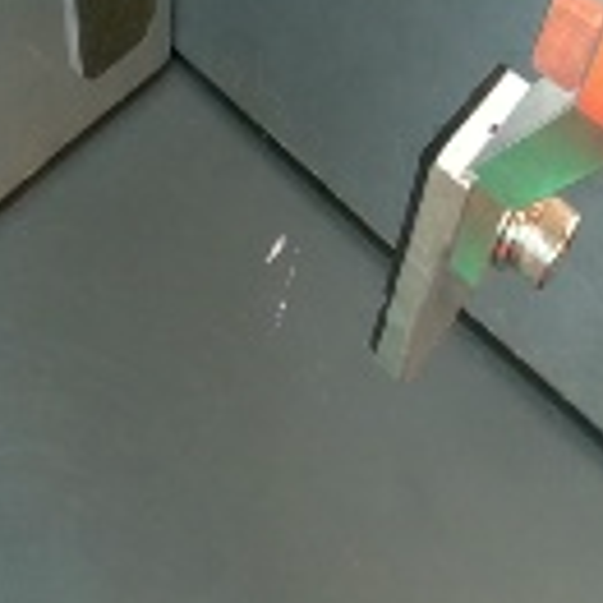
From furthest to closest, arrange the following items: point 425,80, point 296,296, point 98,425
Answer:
point 296,296
point 425,80
point 98,425

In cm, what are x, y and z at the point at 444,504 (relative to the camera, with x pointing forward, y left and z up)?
(32.3, -6.1, -6.6)

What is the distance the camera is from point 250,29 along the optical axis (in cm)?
40.0

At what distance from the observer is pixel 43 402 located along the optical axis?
1.052ft

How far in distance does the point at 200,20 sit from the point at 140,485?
216mm

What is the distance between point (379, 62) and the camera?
13.87 inches

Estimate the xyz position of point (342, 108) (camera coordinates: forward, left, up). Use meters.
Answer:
(0.374, -0.020, 0.074)

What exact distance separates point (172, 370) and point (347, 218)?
4.61 inches

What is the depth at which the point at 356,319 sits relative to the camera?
0.364m

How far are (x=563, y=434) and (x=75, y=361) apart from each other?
8.94 inches

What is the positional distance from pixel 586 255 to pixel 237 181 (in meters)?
0.175

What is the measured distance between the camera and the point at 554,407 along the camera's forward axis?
0.354 metres

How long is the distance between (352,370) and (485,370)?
64mm

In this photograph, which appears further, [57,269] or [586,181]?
[57,269]

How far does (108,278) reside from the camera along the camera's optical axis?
14.08 inches

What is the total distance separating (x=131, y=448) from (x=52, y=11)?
187mm

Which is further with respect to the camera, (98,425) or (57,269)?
(57,269)

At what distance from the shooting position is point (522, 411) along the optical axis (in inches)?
13.78

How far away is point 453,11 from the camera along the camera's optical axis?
321 millimetres

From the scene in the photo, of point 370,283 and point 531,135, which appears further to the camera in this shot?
point 370,283

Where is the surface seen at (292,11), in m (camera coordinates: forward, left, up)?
(0.380, 0.006, 0.113)

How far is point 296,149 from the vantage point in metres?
0.400

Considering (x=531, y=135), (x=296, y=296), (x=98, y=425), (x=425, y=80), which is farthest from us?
(x=296, y=296)
